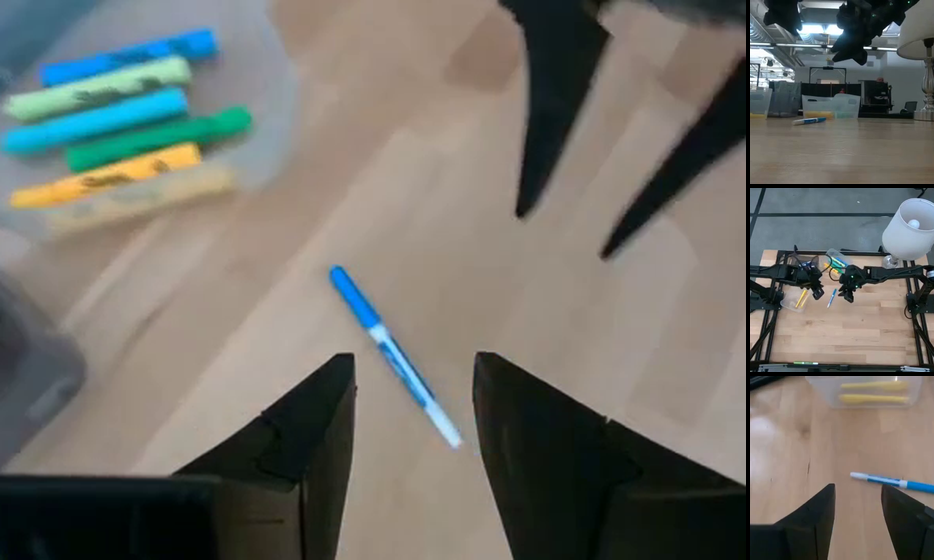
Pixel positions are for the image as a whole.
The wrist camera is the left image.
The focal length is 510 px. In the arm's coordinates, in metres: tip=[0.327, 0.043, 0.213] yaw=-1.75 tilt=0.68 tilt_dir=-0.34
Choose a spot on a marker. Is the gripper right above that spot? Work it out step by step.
Marker: pixel (394, 354)
Going straight down, the gripper lands at: (323, 428)
Error right in the picture ≈ 0.043 m
Error up in the picture ≈ 0.045 m
Picture right, in the arm's axes = (cos(yaw), sin(yaw)) = (cos(-1.75), sin(-1.75)) = (-0.178, -0.984)
Picture up, in the arm's axes = (-sin(yaw), cos(yaw)) = (0.984, -0.178)
Move = error right · picture right + error up · picture up = 0.043 · (-0.178, -0.984) + 0.045 · (0.984, -0.178) = (0.037, -0.050) m
Target = tip + move = (0.327, 0.043) + (0.037, -0.050) = (0.364, -0.007) m
Length of the move = √(0.037² + (-0.050)²) = 0.062 m
Lined up (within 0.02 m)? 0.062 ≥ 0.02, so no
